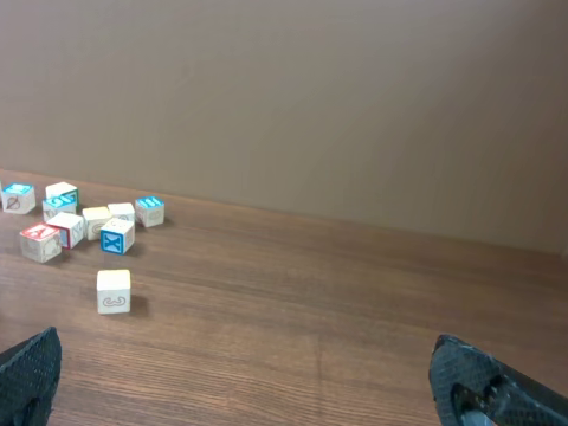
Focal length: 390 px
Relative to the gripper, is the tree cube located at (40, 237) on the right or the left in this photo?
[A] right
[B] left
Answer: B
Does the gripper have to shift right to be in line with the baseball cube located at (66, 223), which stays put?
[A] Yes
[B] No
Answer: B
